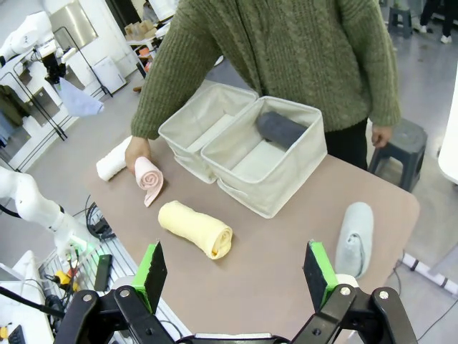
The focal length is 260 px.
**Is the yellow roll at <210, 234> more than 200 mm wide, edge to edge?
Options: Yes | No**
No

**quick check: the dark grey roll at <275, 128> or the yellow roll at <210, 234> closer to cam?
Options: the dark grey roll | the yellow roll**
the yellow roll

